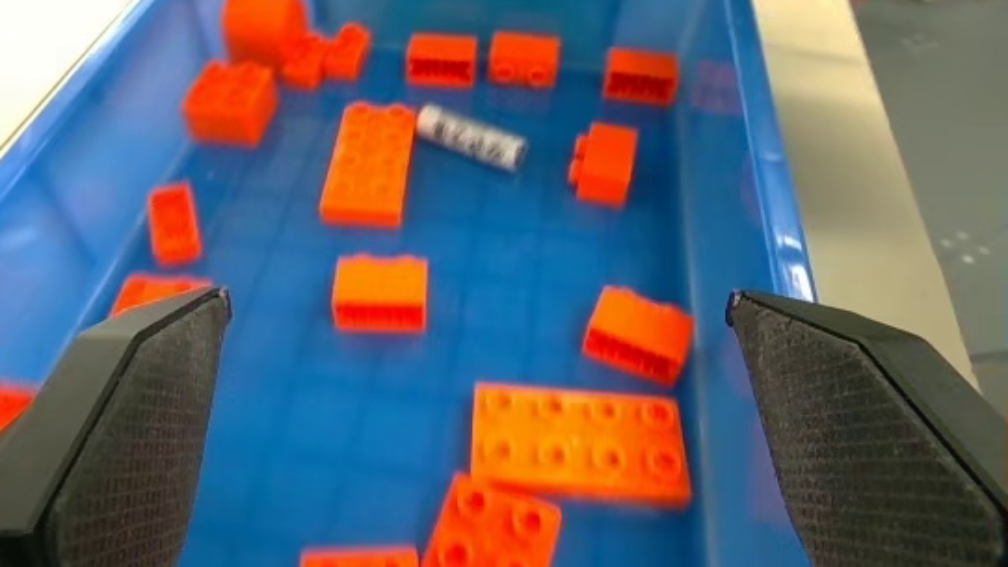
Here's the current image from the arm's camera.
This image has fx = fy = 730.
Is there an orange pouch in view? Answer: no
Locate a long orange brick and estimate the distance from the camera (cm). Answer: (369, 160), 29 cm
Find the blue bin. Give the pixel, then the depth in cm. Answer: (756, 181), 21 cm
